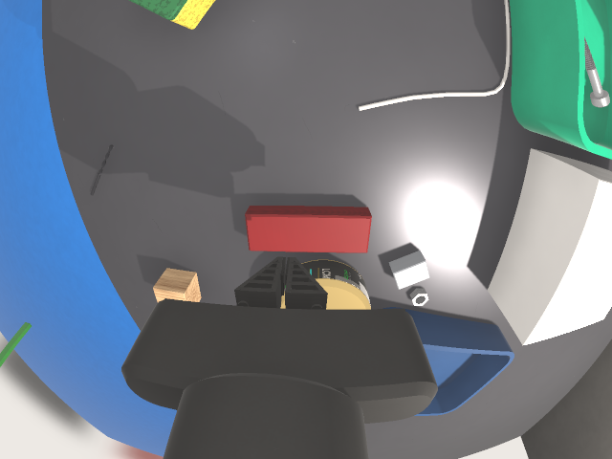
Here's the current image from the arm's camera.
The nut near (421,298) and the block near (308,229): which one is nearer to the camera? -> The block.
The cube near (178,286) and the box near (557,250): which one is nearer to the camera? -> The box.
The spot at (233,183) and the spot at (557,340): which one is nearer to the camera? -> The spot at (233,183).
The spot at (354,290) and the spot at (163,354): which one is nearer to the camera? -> The spot at (163,354).
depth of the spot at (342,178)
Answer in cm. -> 20.2 centimeters.
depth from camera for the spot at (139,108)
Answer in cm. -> 17.8 centimeters.
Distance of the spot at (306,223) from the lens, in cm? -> 19.9 centimeters.
